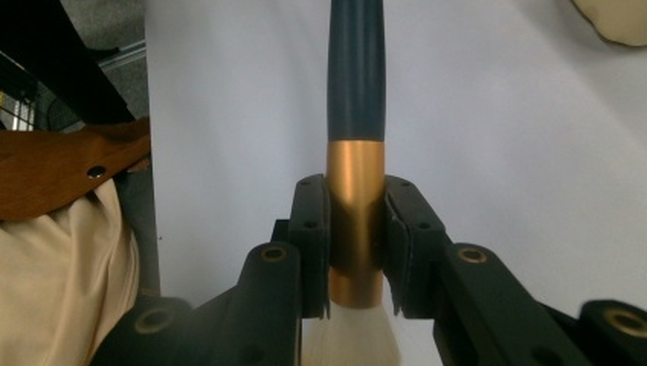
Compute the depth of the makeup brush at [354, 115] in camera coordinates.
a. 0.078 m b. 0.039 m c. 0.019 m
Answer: a
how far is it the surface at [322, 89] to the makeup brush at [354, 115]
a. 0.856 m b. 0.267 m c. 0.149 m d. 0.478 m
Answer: c
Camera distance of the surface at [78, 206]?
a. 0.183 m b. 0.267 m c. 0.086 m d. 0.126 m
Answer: b
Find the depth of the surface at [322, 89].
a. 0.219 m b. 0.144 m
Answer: a
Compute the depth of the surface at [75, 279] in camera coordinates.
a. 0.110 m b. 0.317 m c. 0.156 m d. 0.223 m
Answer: d
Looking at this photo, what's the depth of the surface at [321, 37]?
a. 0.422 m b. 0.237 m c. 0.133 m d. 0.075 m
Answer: b
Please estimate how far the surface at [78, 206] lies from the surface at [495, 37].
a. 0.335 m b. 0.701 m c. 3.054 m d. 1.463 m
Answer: a
